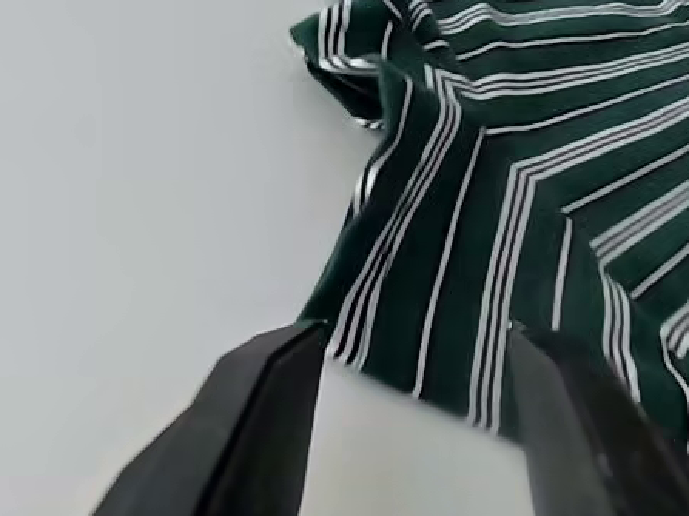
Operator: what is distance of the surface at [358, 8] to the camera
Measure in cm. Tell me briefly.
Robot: Its depth is about 19.4 centimetres.
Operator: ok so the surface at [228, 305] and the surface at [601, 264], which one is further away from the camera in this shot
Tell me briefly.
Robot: The surface at [601, 264], I'd say.
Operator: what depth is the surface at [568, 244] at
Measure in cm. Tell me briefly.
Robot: Estimated at 17.2 centimetres.
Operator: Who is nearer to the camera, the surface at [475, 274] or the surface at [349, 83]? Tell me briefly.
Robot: I'd say the surface at [475, 274].
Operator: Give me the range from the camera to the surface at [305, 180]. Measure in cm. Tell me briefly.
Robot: The camera is 16.1 centimetres from the surface at [305, 180].
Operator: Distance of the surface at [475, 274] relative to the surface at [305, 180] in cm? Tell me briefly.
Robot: They're about 6.6 centimetres apart.
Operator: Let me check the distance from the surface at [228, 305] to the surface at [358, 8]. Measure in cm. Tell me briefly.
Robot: roughly 13.4 centimetres
